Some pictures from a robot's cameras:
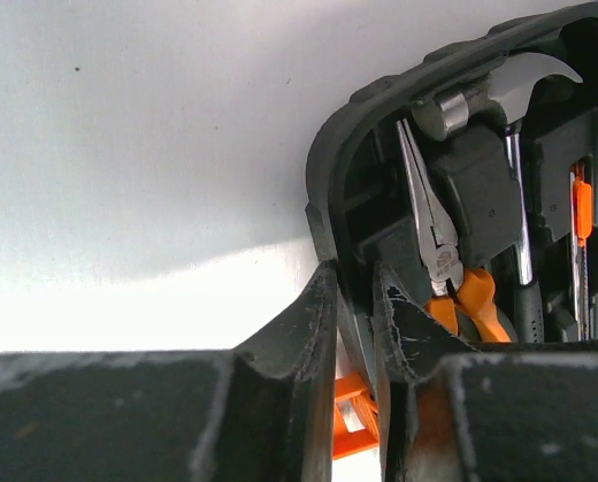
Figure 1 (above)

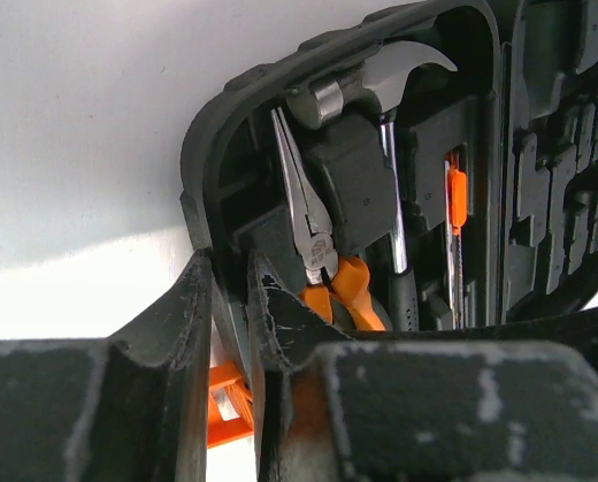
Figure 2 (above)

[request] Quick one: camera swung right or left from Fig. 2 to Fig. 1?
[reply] Left
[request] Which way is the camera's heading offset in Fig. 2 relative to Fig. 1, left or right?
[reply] Right
